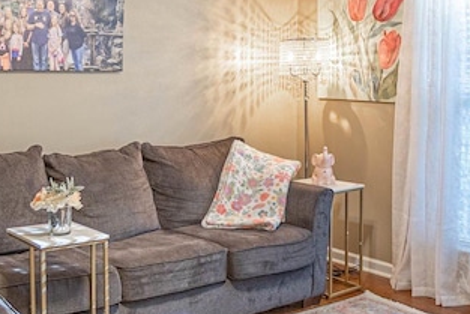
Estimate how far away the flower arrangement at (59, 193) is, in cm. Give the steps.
Edges: (30, 203), (82, 201)
Physical size ≈ 23.9 cm
Size in the image = sqrt((82 - 30)^2 + (203 - 201)^2) = 52 px
Focal length ≈ 700 px
Depth = focal length * physical size / size in the image = 700 * 23.9 / 52 = 321.7 cm
